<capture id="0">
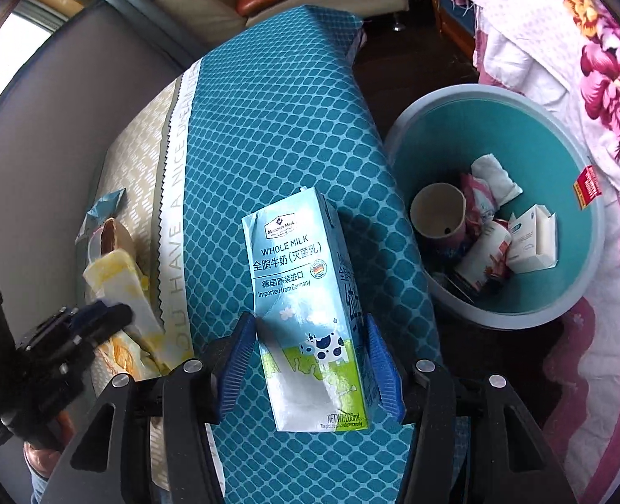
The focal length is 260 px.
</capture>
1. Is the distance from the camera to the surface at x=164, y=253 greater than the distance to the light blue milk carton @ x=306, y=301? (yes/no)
yes
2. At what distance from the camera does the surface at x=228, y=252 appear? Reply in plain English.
Roughly 7.4 inches from the viewpoint.
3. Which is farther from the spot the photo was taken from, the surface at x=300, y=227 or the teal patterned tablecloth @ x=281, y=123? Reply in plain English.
I'd go with the teal patterned tablecloth @ x=281, y=123.
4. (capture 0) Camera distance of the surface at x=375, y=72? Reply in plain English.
I'd say 30.2 inches.
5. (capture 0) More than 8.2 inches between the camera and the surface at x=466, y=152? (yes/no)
yes
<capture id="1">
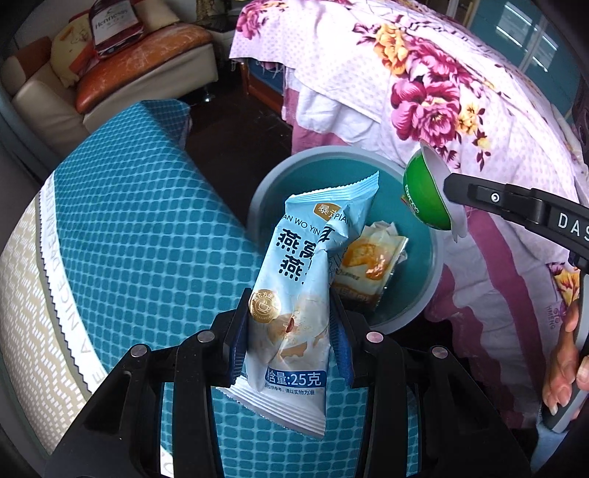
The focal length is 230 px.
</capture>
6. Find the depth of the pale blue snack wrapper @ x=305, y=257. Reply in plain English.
Roughly 3.9 inches.
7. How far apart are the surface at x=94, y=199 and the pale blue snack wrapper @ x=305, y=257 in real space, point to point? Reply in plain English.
My estimate is 9.9 inches.
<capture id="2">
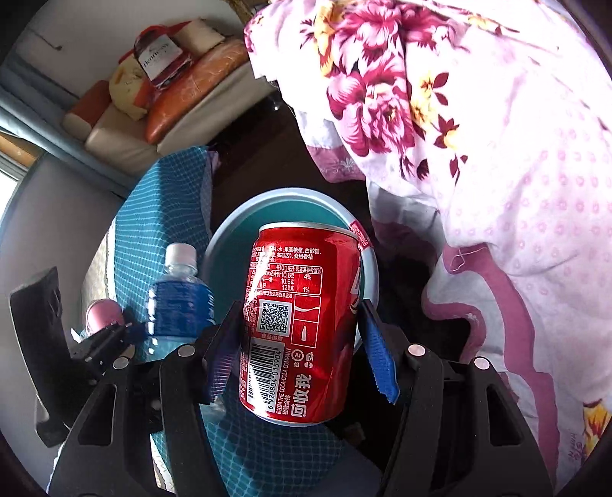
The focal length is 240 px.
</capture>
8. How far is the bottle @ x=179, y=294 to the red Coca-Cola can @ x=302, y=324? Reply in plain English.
~4.8 inches
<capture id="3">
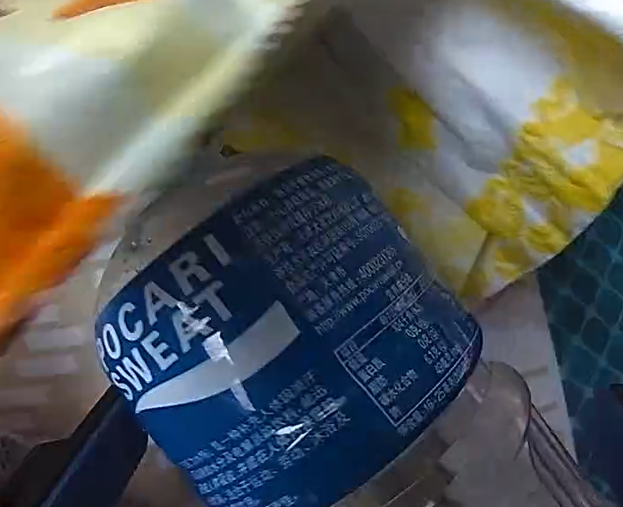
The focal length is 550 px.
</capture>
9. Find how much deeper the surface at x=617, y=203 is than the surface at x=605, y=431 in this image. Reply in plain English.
Roughly 2.8 inches.
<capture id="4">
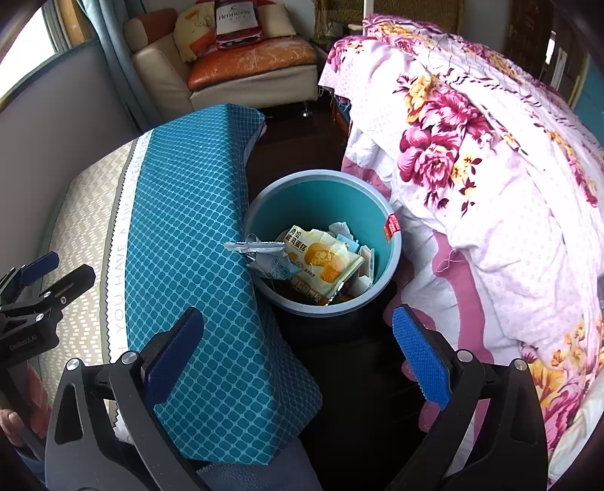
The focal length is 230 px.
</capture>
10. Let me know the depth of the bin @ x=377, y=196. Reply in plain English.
That's 13.6 inches.
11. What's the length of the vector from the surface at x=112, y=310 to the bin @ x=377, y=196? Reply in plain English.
Somewhere around 16.9 inches.
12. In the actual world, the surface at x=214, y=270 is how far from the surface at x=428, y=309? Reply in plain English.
Around 15.7 inches.
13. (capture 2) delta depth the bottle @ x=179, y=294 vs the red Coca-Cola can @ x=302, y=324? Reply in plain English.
2.8 inches behind.
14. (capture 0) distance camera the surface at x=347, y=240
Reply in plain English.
About 6.0 inches.
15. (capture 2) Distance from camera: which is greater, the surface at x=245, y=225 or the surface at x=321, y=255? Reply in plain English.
The surface at x=245, y=225 sits farther back.
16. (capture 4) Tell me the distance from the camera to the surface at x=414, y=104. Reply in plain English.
It's roughly 11.3 inches from the lens.
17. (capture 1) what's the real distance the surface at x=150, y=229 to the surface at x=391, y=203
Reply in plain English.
Just about 12.1 inches.
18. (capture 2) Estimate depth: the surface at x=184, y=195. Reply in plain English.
I'd say 15.7 inches.
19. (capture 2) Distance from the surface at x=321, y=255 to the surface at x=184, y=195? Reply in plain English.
It comes to 15.4 inches.
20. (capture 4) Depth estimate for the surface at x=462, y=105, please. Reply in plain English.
Roughly 9.8 inches from the viewpoint.
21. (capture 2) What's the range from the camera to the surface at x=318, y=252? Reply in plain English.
That's 3.9 inches.
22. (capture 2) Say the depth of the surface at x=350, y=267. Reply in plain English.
4.0 inches or so.
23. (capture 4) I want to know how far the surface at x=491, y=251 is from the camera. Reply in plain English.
Roughly 8.1 inches.
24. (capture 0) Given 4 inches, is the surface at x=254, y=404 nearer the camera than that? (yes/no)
no
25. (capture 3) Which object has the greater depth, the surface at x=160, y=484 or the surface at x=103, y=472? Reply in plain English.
The surface at x=160, y=484 is the more distant one.
